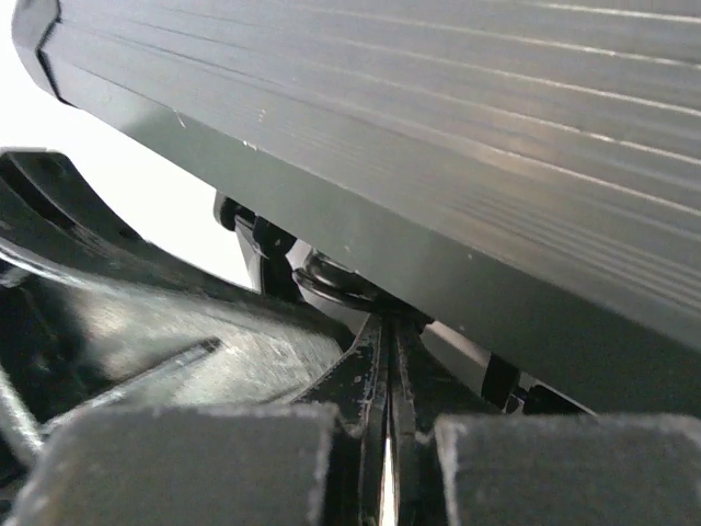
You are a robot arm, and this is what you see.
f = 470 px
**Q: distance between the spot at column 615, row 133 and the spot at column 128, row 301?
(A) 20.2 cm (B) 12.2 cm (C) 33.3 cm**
B

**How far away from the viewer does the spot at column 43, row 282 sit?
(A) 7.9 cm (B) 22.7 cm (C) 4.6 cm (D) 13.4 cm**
D

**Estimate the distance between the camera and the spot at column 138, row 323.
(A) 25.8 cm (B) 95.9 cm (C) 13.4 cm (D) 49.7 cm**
C

